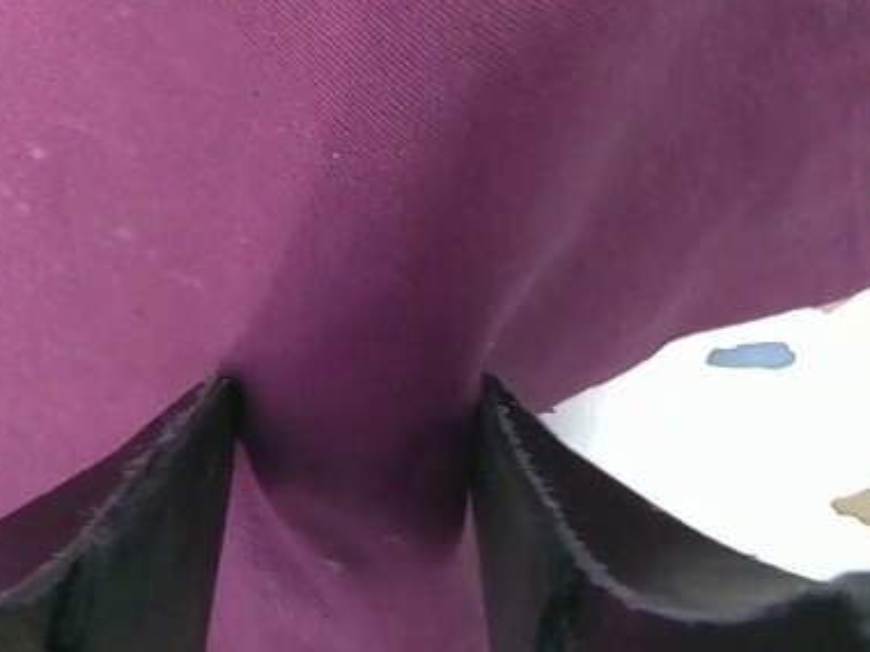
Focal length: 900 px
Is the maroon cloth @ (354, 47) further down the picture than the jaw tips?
no
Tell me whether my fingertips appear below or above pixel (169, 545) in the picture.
above
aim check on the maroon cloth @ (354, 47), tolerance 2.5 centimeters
no
